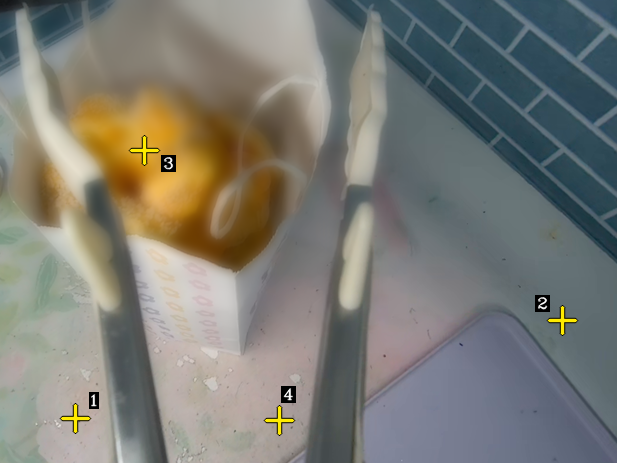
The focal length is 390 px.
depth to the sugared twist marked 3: 258 millimeters.
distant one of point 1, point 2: Point 2.
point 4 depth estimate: 431 millimeters.
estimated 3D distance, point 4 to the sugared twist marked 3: 312 millimeters.
